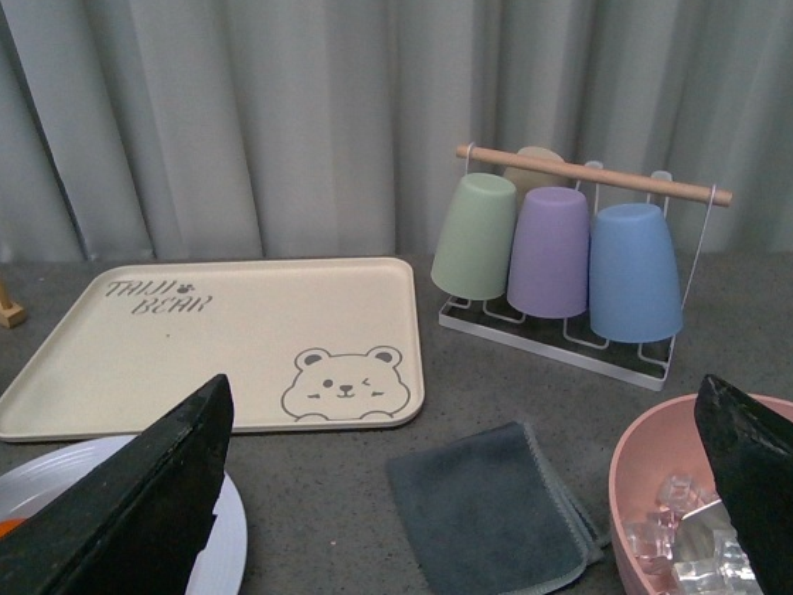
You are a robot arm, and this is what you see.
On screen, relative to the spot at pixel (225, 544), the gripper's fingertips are higher.
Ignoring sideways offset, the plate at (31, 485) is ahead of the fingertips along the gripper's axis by 0.195 m.
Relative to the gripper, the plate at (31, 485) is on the left.
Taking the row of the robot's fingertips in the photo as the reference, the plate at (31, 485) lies below it.
